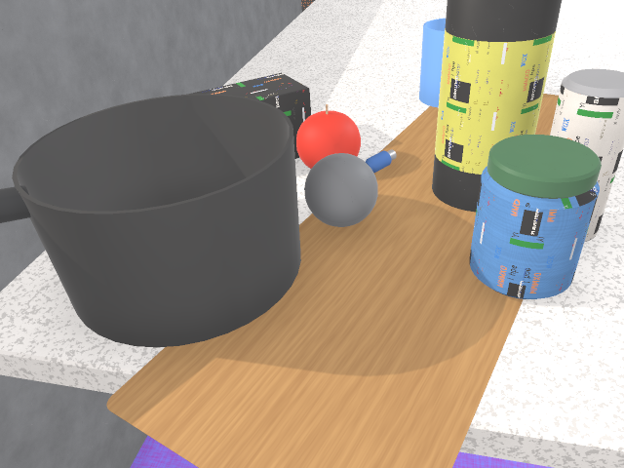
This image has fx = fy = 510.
closer to camera: the jar near <533, 214> or the plug near <380, 160>?
1. the plug
2. the jar
=> 2.
So which is further, the ball near <341, 190> or the point at <269, 225>?
1. the point at <269, 225>
2. the ball near <341, 190>
=> 2.
what is distance of the pot near <175, 247> to the camera
1. 315 mm
2. 601 mm
=> 1.
Q: distance between the jar near <533, 214> and the ball near <341, 190>?
1. 334 mm
2. 156 mm
3. 73 mm
4. 34 mm
=> 2.
Find the distance between the pot near <175, 247> and the plug near <380, 160>.
1. 152 mm
2. 296 mm
=> 2.
Measure the straight-line distance from the point at <269, 225> to the point at <477, 358>.
1. 165 mm
2. 281 mm
3. 812 mm
4. 478 mm
=> 1.
For the log: distance between the point at <102, 407> and the point at <274, 66>?
1. 1222 mm
2. 696 mm
=> 2.
